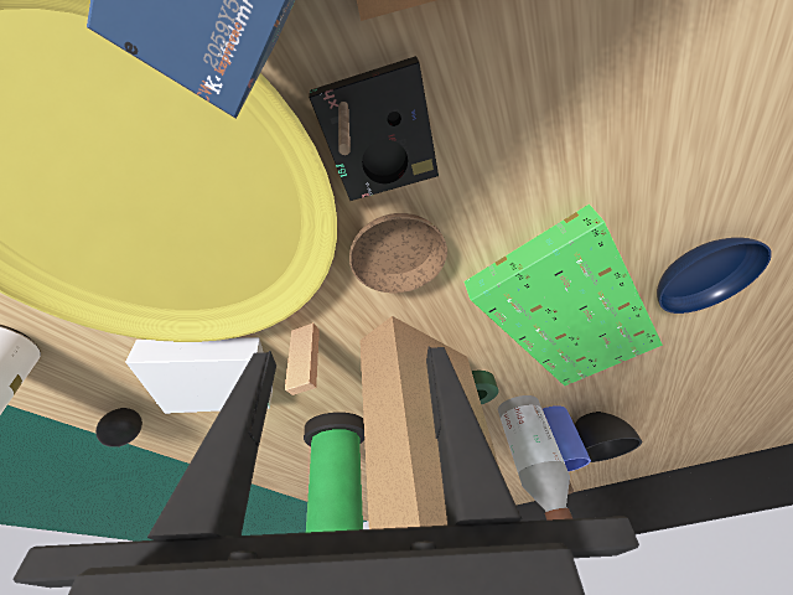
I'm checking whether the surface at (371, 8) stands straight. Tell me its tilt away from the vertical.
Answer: 90 deg
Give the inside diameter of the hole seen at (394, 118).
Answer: 0.8 cm
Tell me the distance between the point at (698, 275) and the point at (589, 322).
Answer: 11.9 cm
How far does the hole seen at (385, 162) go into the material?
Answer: 1.1 cm
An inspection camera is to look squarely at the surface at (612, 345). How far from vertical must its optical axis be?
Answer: 0 deg
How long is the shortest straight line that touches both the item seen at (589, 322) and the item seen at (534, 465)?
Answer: 6.9 cm
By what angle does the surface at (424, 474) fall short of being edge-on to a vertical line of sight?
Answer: 0 deg
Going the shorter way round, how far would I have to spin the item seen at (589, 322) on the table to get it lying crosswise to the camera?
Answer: 50 deg
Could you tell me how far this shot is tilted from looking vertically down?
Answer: 47 deg
